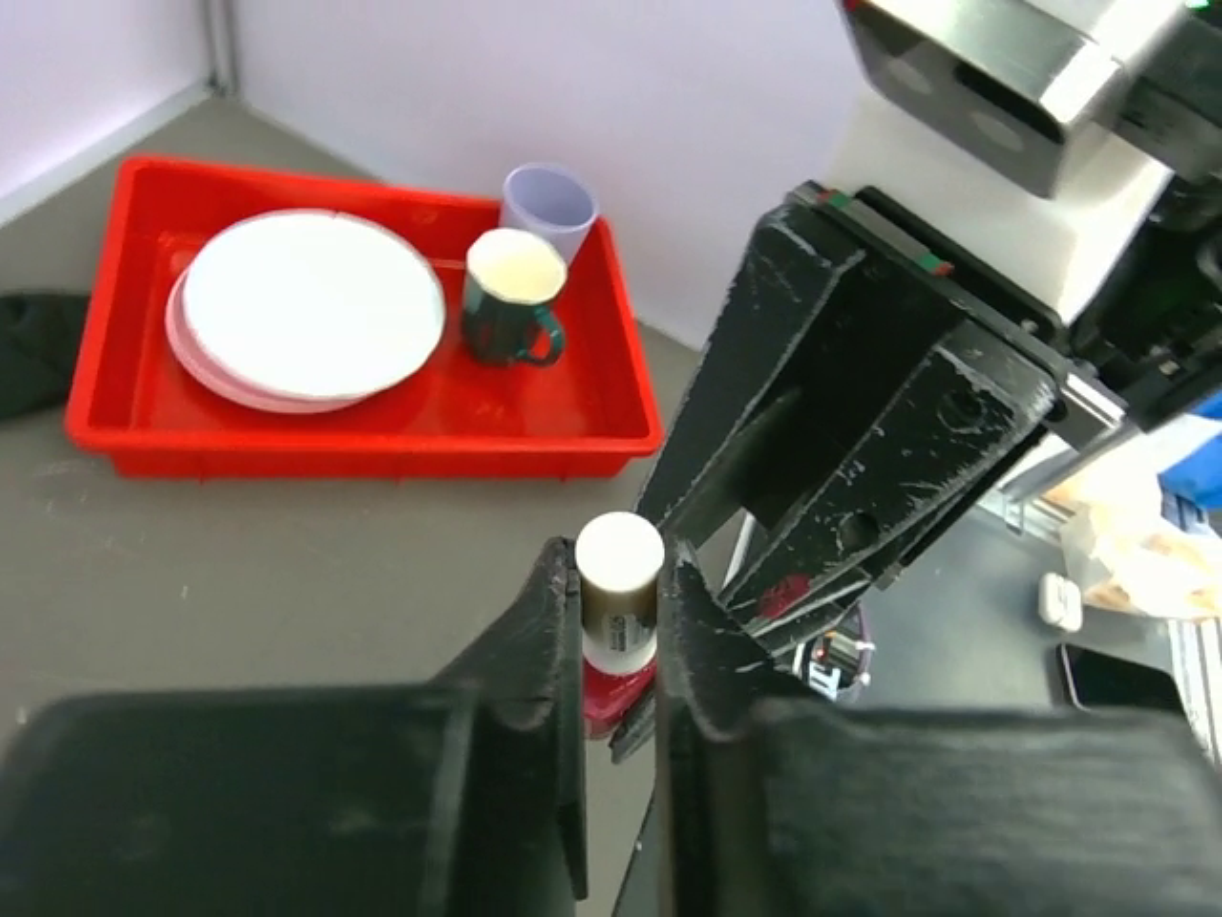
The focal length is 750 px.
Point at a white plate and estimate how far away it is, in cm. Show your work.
Pixel: (312, 304)
Endpoints: (184, 305), (443, 305)
Apparent size = 443 - 184 = 259 px
Real size ≈ 21.0 cm
Distance from the camera = focal length × real size / apparent size = 750 × 21.0 / 259 = 60.8 cm
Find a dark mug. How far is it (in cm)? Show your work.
Pixel: (516, 268)
Endpoints: (512, 362), (516, 230)
Apparent size = √((516 - 512)² + (362 - 230)²) = 132 px
Real size ≈ 11.8 cm
Distance from the camera = focal length × real size / apparent size = 750 × 11.8 / 132 = 67.0 cm
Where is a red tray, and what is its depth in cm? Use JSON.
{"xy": [464, 419], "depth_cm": 68.3}
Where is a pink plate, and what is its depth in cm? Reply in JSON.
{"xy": [197, 363], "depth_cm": 58.7}
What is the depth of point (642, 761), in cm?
57.7
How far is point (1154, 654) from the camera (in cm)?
80.2
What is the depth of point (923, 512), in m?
0.144
